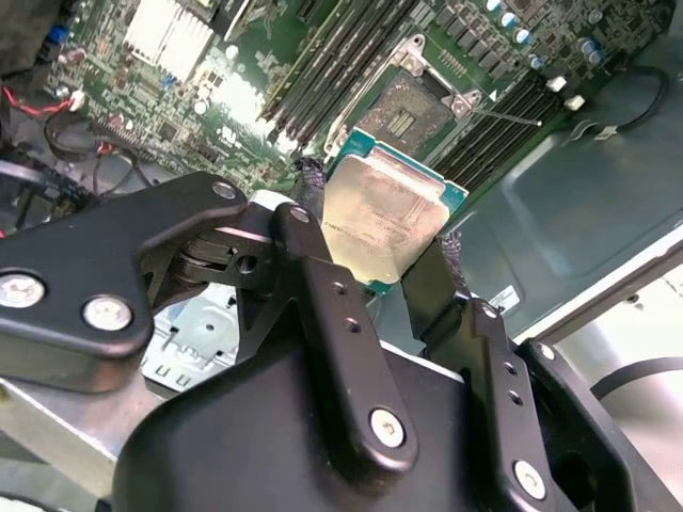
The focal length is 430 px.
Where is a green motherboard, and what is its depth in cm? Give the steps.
Position in the image: (233, 85)
Edges: (54, 94), (592, 94)
Span in pixels = 592 - 54 = 538 px
Real span ≈ 38.0 cm
Distance from the camera = focal length × real span / span in pixels = 430 × 38.0 / 538 = 30.4 cm
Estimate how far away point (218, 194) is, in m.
0.101
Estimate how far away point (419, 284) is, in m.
0.147
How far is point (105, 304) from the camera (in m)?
0.061
